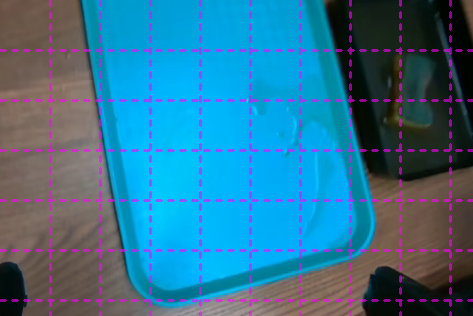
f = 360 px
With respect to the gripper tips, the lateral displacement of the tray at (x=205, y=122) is 1.2 cm to the right.
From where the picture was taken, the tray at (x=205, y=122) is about 42.1 cm away.
